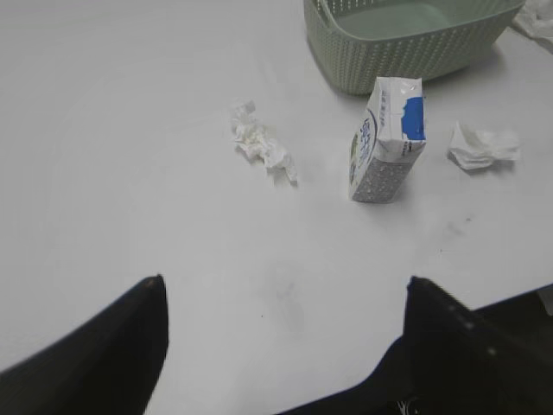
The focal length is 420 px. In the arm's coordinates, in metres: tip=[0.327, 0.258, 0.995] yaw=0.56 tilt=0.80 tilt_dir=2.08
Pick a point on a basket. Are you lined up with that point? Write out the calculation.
Basket: pixel (364, 41)
Where the gripper would land if it went straight down: (264, 365)
Offset right in the picture: about 0.083 m
Offset up in the picture: about 0.269 m
Picture right, in the arm's axes = (cos(yaw), sin(yaw)) = (cos(0.56), sin(0.56)) = (0.847, 0.531)
Picture up, in the arm's axes = (-sin(yaw), cos(yaw)) = (-0.531, 0.847)
Move = offset right * picture right + offset up * picture up = 0.083 * (0.847, 0.531) + 0.269 * (-0.531, 0.847) = (-0.073, 0.272) m
Target = tip + move = (0.327, 0.258) + (-0.073, 0.272) = (0.254, 0.530) m
Length of the move = sqrt((-0.073)^2 + 0.272^2) = 0.282 m
Lined up (within 0.02 m)? 0.282 >= 0.02, so no
